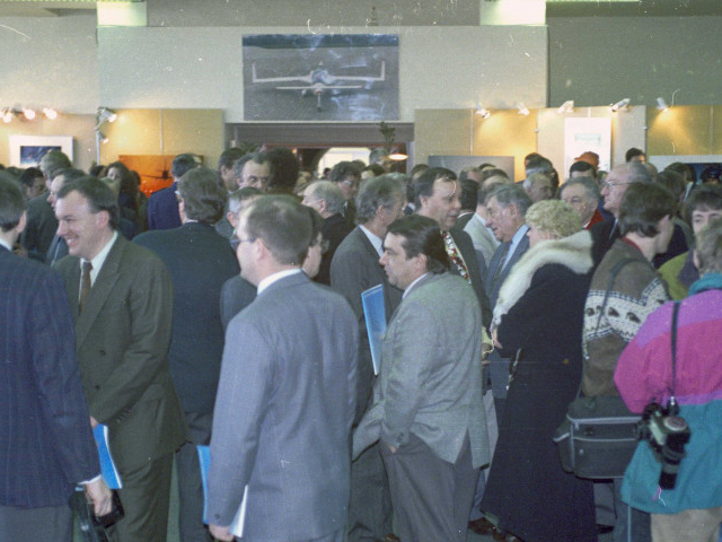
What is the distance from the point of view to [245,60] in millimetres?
13260

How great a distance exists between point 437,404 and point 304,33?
35.8 feet

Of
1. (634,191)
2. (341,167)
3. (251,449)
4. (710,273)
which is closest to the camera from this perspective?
(251,449)

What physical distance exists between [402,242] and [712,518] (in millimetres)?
1480

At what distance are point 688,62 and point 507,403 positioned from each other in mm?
12255

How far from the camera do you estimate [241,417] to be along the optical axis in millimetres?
2285

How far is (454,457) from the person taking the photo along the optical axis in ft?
10.8

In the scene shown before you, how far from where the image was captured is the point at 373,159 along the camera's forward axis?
8440 millimetres

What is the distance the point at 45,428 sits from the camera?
2.51 metres

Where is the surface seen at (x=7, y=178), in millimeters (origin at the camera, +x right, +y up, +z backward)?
(-1048, 272, -2606)

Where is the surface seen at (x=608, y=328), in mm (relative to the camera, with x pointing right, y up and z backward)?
(971, -223, -3479)

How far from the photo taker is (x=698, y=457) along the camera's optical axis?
119 inches

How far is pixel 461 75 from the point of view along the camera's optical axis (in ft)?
43.6

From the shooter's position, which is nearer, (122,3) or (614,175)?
(614,175)

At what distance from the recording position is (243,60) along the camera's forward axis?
13.3 meters

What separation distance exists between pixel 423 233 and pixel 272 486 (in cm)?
134

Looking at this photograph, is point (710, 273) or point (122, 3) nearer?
point (710, 273)

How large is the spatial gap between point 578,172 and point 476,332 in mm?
3662

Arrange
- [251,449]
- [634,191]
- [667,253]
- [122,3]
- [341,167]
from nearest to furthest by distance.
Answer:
1. [251,449]
2. [634,191]
3. [667,253]
4. [341,167]
5. [122,3]

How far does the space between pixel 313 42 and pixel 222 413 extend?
11.7 metres

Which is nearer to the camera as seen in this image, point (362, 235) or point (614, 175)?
point (362, 235)

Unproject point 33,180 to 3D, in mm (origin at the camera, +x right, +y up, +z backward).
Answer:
(-2476, 686, -6649)

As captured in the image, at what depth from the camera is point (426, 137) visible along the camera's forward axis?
1342 centimetres
